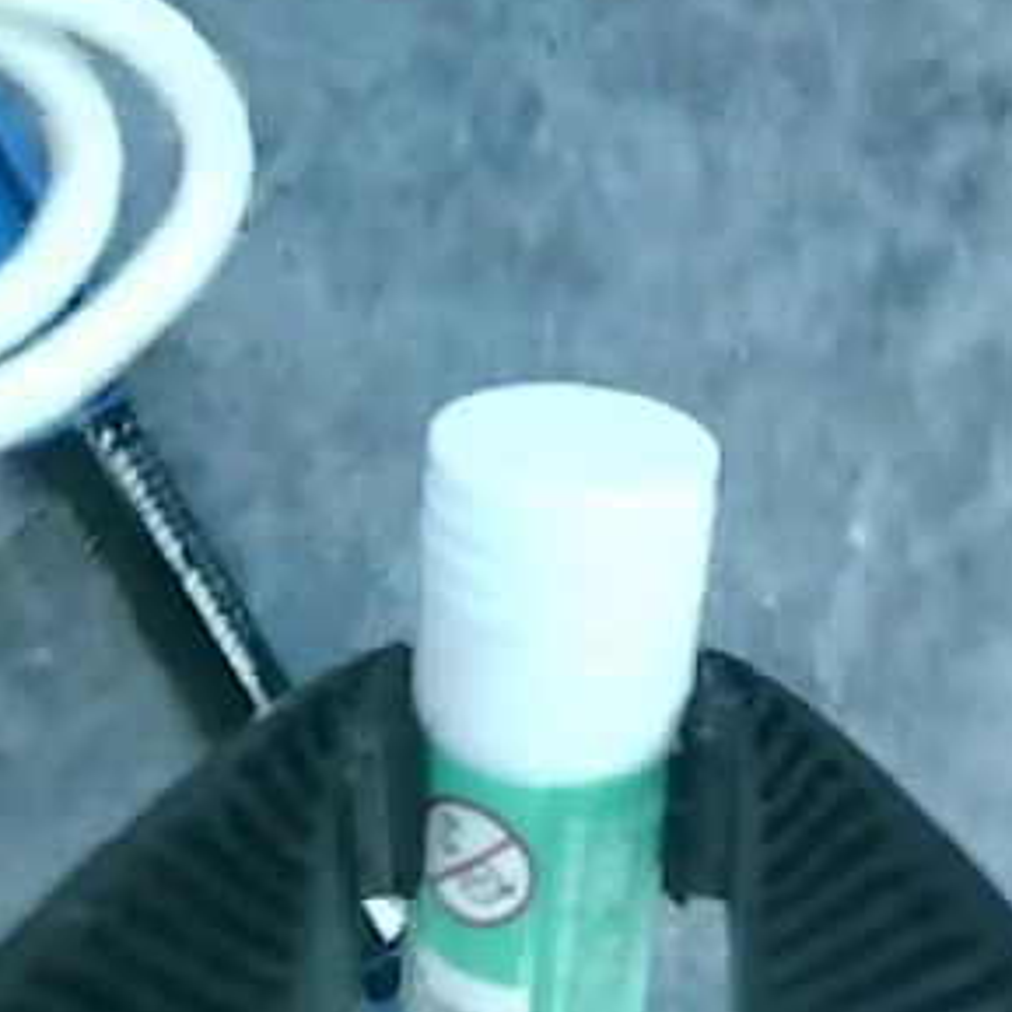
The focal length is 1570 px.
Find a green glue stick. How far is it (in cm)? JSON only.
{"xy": [565, 491], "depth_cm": 10.9}
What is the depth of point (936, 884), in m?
0.099
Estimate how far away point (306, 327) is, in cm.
16.3
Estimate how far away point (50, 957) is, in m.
0.090
